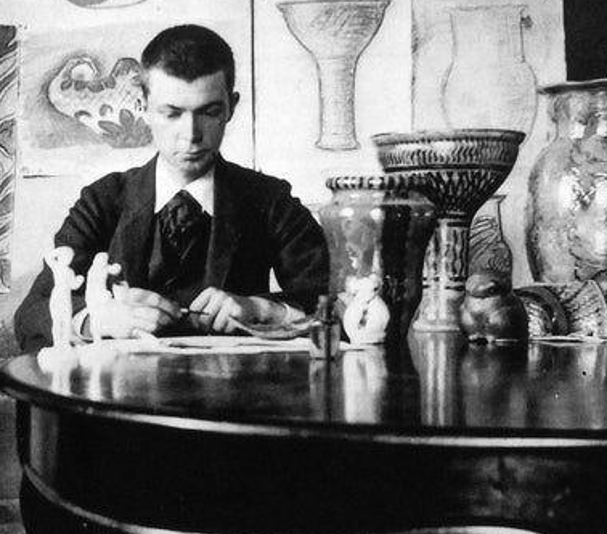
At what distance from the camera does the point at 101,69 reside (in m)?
2.57

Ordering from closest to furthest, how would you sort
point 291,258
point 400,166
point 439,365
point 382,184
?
point 439,365 < point 382,184 < point 400,166 < point 291,258

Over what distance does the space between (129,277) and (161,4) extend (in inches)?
27.4

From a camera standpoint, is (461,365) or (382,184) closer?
(461,365)

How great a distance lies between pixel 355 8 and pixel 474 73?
328mm

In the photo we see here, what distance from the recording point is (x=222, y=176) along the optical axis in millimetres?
2534

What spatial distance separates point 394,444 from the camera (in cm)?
87

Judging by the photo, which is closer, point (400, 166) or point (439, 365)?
point (439, 365)

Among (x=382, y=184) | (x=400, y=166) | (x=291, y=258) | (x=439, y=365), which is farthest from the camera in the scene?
(x=291, y=258)

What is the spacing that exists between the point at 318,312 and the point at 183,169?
4.00 feet

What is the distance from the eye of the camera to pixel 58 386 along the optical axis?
1095mm

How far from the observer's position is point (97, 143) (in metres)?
2.57

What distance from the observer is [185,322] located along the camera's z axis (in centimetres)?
193

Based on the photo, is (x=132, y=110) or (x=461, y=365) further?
(x=132, y=110)

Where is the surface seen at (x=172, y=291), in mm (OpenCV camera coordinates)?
(-312, 59, 2465)

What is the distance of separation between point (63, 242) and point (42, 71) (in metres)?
0.44

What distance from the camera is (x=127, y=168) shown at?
256 centimetres

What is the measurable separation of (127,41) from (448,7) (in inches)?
31.4

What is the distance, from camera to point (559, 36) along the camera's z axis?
8.22 feet

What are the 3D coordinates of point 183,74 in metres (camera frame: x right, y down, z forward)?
(-0.29, -0.47, 2.53)

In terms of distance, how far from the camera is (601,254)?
1.93 m

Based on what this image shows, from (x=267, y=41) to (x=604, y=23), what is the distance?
80cm

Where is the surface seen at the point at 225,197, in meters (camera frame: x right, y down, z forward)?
(-0.19, -0.17, 2.52)
